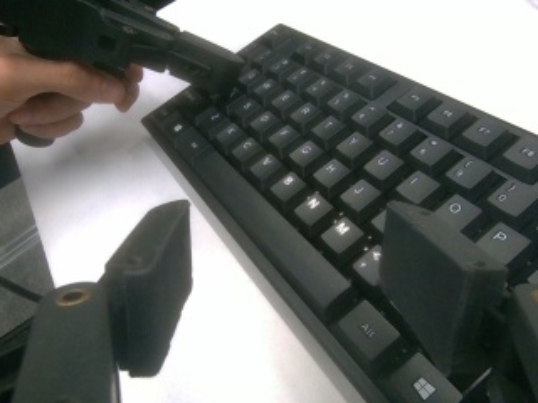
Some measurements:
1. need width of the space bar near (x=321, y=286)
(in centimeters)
Approximately 1.7 centimeters
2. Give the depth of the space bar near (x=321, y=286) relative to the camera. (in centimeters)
Approximately 14.3 centimeters
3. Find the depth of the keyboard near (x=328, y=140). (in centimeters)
Approximately 18.5 centimeters
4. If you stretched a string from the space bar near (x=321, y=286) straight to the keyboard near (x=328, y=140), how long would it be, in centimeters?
Approximately 7.8 centimeters
